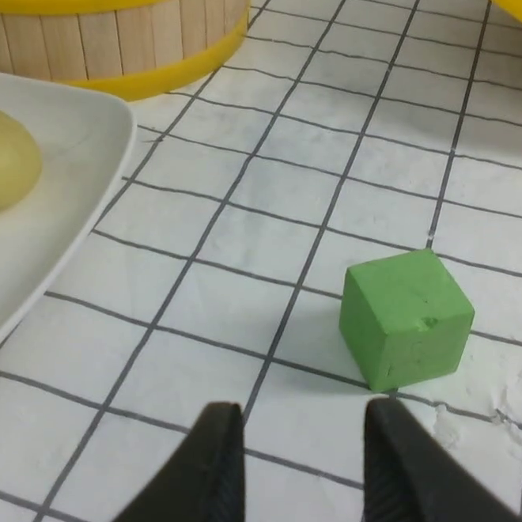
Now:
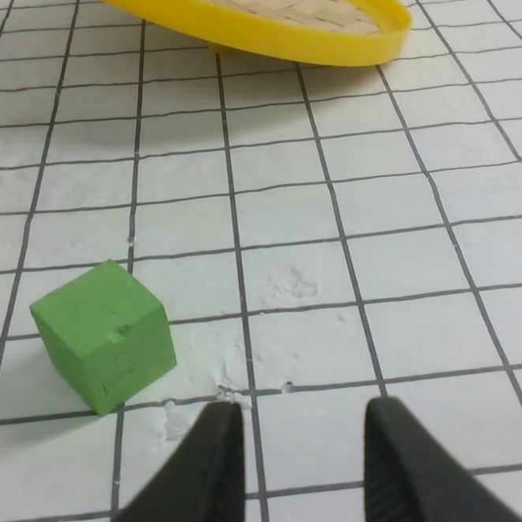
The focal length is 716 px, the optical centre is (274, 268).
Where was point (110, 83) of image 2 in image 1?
[440, 72]
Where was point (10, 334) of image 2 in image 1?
[305, 284]
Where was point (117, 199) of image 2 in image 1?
[425, 189]
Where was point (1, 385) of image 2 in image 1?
[288, 329]
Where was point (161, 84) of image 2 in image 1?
[491, 87]
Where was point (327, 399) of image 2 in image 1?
out of view
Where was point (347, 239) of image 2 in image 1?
out of view
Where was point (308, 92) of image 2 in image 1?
out of view
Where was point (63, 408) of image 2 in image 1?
[340, 371]
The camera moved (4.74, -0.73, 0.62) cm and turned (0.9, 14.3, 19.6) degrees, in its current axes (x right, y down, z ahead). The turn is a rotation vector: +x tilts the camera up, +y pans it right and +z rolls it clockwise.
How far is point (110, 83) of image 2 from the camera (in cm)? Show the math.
Same point in image 1: (440, 72)
Lens distortion: small
Corrected for the turn = (440, 72) rotated by (-0.9, -14.3, -19.6) degrees = (190, 73)
Shift in x = 190 - 110 = 80 px
Pixels from centre = 190 - 274 = -84 px
Depth = (focal length · move right - pixels from centre · move ahead) / shift = (716 · 4.74 - (-84) · 0.62) / 80 = (3393.84 - (-52.08)) / 80 = 3445.92 / 80 = 43.1 cm
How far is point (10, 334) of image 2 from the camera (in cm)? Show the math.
Same point in image 1: (305, 284)
Lens distortion: small
Corrected for the turn = (305, 284) rotated by (-0.9, -14.3, -19.6) degrees = (133, 315)
Shift in x = 133 - 10 = 123 px
Pixels from centre = 133 - 274 = -141 px
Depth = (focal length · move right - pixels from centre · move ahead) / shift = (716 · 4.74 - (-141) · 0.62) / 123 = (3393.84 - (-87.42)) / 123 = 3481.26 / 123 = 28.3 cm
